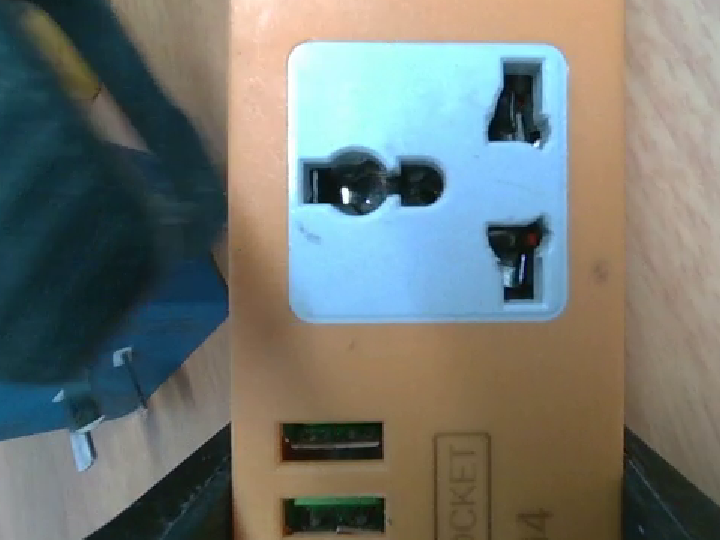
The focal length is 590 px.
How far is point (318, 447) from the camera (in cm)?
7.4
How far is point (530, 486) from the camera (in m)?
0.073
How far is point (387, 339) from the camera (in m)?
0.073
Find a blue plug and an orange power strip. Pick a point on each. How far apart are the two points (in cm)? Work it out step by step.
Blue plug: pixel (134, 341), depth ≈ 14.6 cm
Orange power strip: pixel (426, 378), depth ≈ 7.3 cm
Offset across the image ≈ 7.4 cm
Depth offset = 14.6 - 7.3 = 7.3 cm
Distance = √(offset across the image² + depth offset²) = √(7.4² + 7.3²) = 10.4 cm
